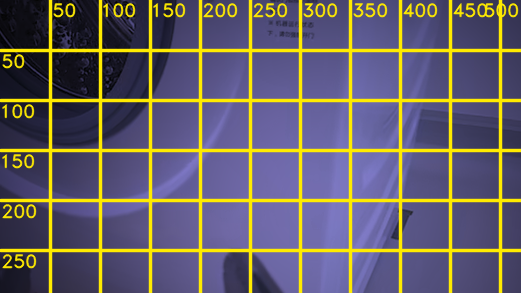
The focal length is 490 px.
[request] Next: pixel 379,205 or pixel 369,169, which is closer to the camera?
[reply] pixel 369,169
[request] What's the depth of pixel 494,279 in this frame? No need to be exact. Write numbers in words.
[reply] seventy-four centimetres
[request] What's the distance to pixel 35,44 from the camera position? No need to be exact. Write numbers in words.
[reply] forty-eight centimetres
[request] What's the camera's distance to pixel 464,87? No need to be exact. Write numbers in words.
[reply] ninety-seven centimetres
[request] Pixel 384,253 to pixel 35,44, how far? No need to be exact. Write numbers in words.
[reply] fifty-seven centimetres
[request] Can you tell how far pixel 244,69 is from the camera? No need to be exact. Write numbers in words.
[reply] thirty-five centimetres
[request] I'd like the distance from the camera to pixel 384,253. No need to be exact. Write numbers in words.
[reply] seventy-nine centimetres
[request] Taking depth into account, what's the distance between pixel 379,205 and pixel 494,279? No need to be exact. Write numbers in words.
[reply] twenty-six centimetres
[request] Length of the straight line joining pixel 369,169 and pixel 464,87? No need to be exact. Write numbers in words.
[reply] fifty-seven centimetres
